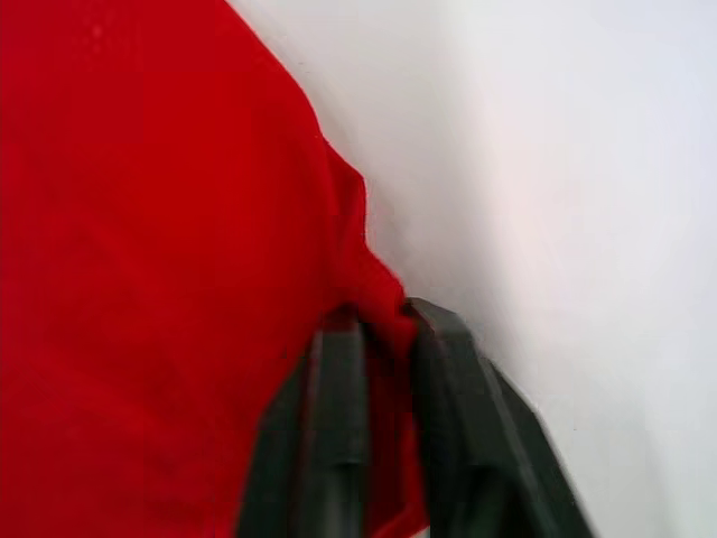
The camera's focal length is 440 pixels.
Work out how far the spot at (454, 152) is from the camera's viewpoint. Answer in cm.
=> 10.2 centimetres
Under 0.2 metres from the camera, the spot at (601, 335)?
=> Yes
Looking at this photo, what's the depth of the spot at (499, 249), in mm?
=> 97 millimetres
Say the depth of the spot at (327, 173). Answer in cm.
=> 9.8 centimetres
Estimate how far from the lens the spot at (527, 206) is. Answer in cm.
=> 9.7 centimetres
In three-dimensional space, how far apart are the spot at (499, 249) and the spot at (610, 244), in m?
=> 0.023 metres
